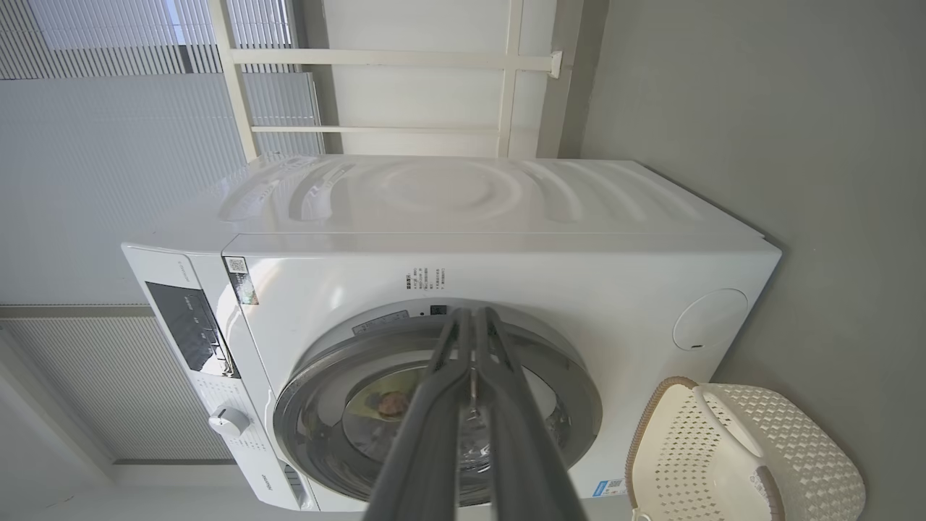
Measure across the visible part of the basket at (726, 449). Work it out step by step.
True size ≈ 26.7 cm
Edge pixels: (631, 449), (839, 449)
Size in the image = 839 − 631 = 208 px
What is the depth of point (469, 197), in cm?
48.9
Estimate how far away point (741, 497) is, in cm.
51.1
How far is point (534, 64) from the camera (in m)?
0.968
